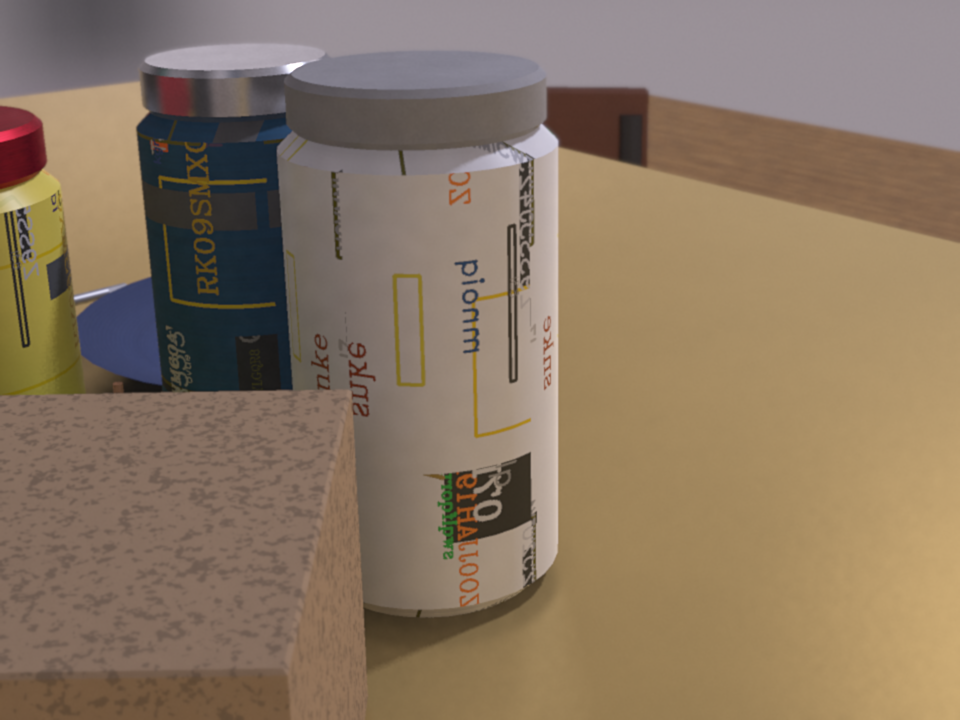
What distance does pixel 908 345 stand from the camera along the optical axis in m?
0.60

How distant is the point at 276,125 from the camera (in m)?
0.42

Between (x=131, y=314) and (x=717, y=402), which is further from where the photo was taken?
(x=131, y=314)

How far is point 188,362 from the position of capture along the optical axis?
0.44 metres

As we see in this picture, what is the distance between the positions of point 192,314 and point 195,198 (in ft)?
0.12

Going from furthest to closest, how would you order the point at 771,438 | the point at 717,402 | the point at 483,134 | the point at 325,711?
the point at 717,402, the point at 771,438, the point at 483,134, the point at 325,711

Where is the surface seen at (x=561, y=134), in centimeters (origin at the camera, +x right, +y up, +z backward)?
(10.1, 27.8, -177.8)

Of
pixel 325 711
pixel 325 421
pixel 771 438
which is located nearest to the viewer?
pixel 325 711

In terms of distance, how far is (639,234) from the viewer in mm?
770

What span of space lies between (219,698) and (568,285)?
0.48 meters

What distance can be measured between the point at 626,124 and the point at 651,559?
4.494 ft

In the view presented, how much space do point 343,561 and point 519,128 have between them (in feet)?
0.40

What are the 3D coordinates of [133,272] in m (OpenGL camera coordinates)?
(-0.173, 0.044, -0.720)

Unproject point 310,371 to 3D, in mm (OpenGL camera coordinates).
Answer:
(-45, -3, -384)

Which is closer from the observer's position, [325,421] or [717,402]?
[325,421]

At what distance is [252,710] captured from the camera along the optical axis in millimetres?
225

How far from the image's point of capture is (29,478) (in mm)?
290

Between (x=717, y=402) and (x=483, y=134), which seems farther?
(x=717, y=402)

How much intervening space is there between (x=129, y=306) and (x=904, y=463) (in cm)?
33.0

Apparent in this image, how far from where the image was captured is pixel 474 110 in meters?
0.35

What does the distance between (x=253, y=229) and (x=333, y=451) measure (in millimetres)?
141

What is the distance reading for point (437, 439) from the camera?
0.38 m

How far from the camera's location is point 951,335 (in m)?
0.61
